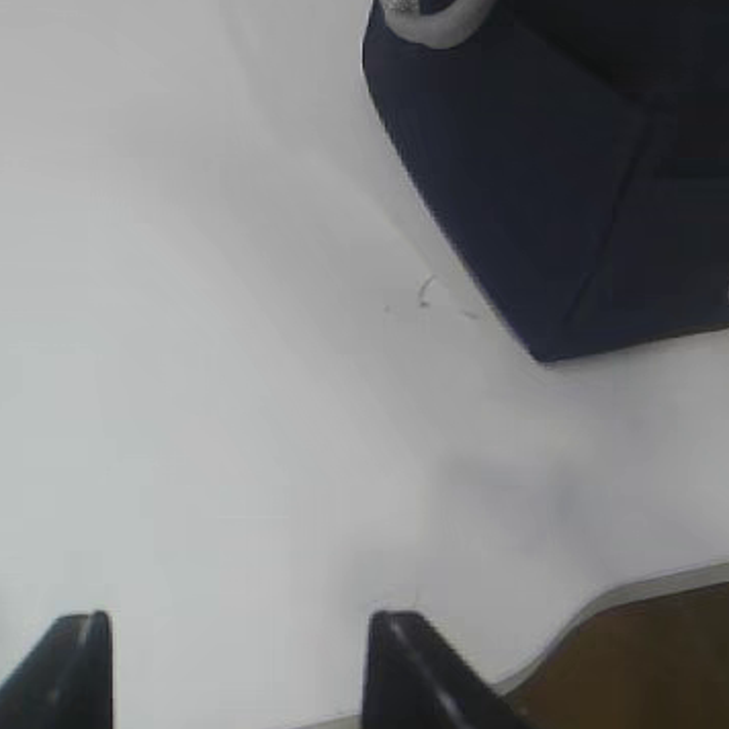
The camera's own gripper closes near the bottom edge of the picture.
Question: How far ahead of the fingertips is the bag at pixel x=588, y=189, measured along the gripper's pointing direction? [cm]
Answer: 25.0 cm

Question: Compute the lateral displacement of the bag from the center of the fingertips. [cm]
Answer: 12.1 cm right

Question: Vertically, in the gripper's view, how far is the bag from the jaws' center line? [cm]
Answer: 2.5 cm up

